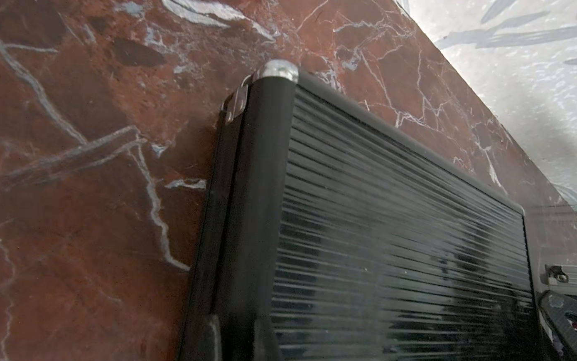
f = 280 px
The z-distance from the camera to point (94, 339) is 4.6 inches.
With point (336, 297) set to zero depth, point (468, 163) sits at 10.6 inches.
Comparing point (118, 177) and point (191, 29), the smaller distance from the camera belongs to point (118, 177).
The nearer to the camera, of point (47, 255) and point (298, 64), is point (47, 255).
